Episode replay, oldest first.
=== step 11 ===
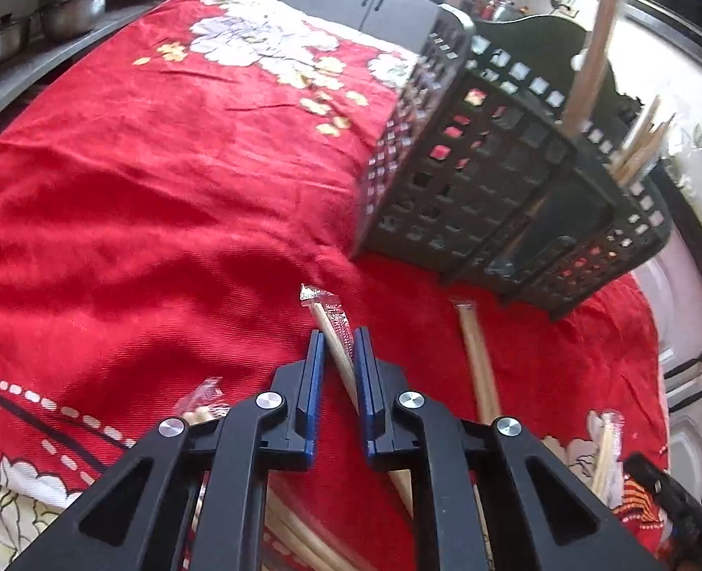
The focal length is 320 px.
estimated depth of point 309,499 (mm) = 94
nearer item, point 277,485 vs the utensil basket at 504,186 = point 277,485
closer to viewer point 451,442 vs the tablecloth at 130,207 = point 451,442
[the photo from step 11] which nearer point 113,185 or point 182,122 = point 113,185
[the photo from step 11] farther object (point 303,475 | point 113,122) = point 113,122
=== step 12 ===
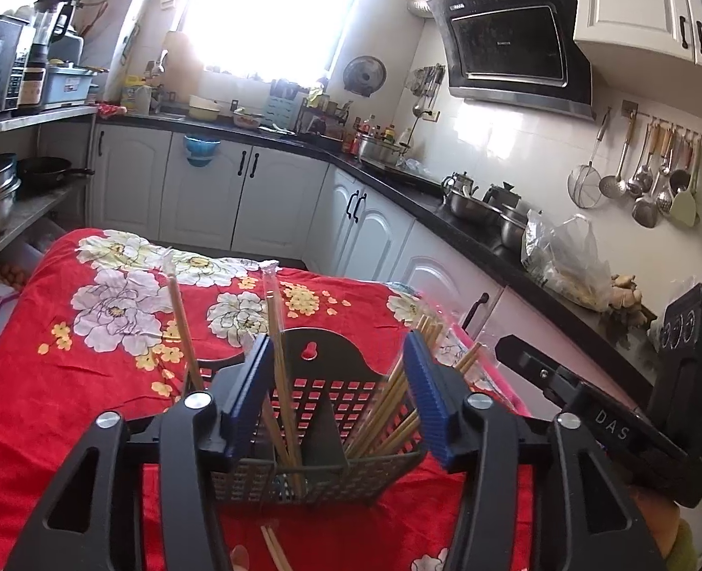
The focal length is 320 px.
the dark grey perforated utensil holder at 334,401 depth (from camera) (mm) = 256
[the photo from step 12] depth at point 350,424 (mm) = 263
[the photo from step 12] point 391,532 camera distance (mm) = 231
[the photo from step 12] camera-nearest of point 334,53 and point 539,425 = point 539,425
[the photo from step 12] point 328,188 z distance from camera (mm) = 1549
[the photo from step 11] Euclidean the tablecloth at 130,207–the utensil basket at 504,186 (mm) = 167
